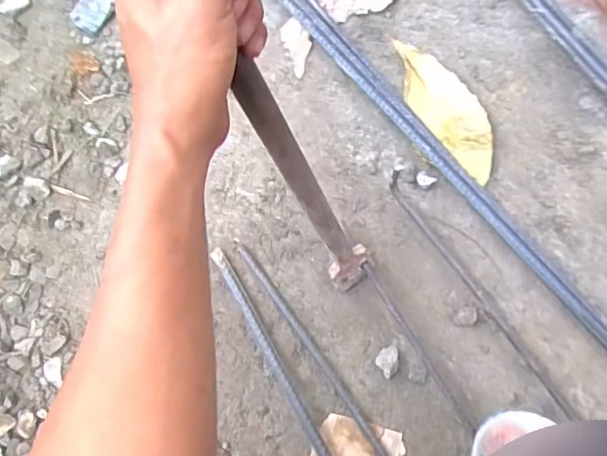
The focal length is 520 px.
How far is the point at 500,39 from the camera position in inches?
26.85

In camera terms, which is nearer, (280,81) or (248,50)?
(248,50)

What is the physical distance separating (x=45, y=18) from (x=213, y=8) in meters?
0.53

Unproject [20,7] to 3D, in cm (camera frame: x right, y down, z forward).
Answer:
(-37.2, -28.7, 65.7)

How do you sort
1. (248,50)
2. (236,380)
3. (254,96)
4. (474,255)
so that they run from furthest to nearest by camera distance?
(474,255) > (236,380) > (254,96) > (248,50)

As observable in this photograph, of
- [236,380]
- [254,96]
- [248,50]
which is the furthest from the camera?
[236,380]

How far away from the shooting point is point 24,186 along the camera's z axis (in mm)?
576

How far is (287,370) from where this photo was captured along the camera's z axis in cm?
53.6

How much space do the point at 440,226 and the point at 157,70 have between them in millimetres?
431

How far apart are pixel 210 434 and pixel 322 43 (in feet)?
1.73

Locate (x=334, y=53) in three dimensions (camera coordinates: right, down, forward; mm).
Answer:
(34, -209, 641)

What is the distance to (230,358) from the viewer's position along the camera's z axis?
54.3 cm

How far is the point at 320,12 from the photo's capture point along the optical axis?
668 mm

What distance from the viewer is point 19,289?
548 millimetres

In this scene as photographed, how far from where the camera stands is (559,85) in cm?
65.8

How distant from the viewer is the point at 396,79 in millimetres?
668

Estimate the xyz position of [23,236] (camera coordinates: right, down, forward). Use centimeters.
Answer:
(-32.3, 1.0, 56.6)

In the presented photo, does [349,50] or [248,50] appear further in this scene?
[349,50]

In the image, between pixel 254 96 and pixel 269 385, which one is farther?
pixel 269 385

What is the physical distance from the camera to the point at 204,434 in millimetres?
233

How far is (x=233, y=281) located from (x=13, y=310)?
244mm

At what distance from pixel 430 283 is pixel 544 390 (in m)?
0.16

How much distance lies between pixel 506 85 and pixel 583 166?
0.13 m
